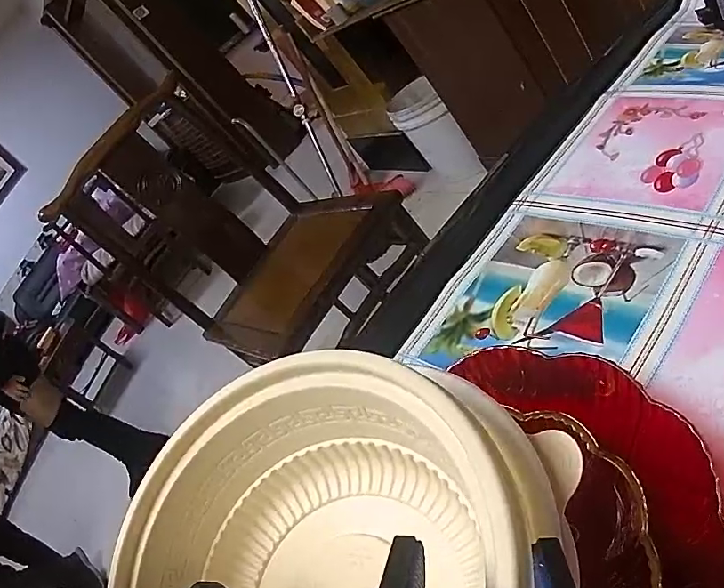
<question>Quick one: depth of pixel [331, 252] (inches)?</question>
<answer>About 44.8 in.</answer>
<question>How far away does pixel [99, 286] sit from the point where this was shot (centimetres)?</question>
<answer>318.7 cm, roughly.</answer>
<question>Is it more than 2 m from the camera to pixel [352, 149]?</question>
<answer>yes</answer>
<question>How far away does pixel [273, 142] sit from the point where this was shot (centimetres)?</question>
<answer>The camera is 364.0 cm from pixel [273, 142].</answer>
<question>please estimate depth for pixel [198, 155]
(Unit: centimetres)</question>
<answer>387.3 cm.</answer>
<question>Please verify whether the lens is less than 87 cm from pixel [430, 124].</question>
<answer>no</answer>
